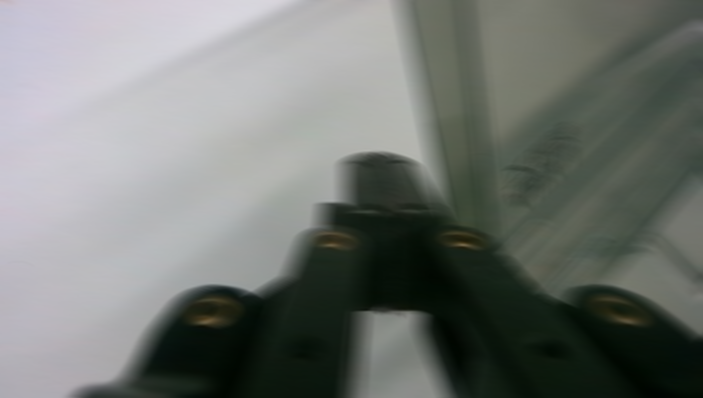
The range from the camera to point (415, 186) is 4 inches.
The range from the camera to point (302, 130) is 6 inches.
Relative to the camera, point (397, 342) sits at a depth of 5 inches.
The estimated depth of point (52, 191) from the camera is 5 inches.
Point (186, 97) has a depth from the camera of 6 inches.
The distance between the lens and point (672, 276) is 6 inches.
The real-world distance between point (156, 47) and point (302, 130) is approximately 3 inches.
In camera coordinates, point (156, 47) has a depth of 6 inches.
